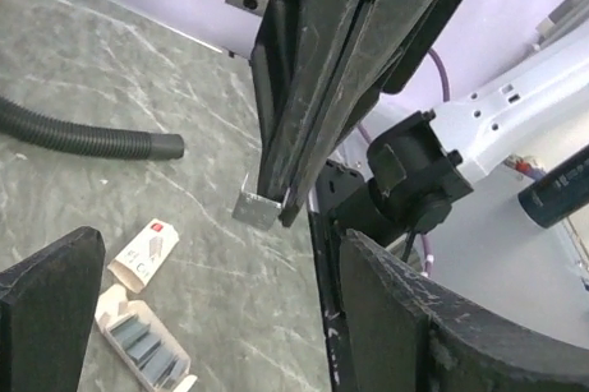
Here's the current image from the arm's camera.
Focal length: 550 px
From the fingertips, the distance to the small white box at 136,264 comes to 26 cm.
